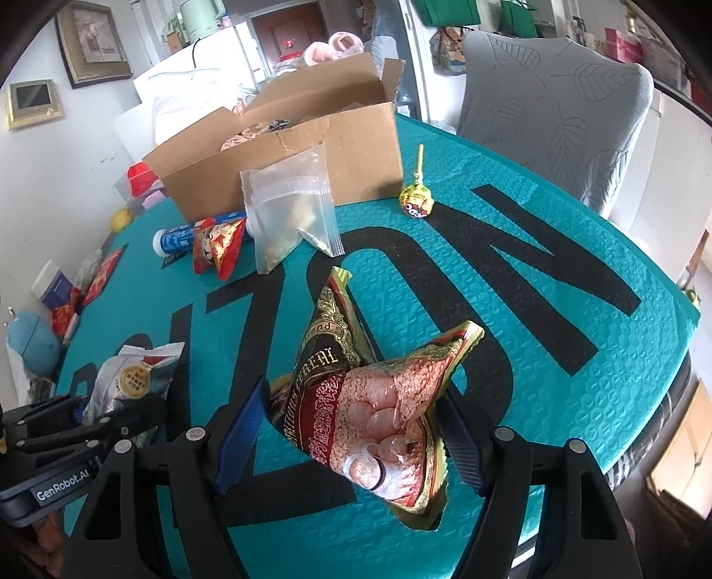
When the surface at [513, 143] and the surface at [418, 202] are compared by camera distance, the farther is the surface at [513, 143].
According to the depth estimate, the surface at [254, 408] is 4 inches from the camera.
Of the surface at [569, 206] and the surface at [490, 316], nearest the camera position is the surface at [490, 316].
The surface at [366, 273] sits 7 inches from the camera.
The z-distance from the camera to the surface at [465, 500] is 3 inches.
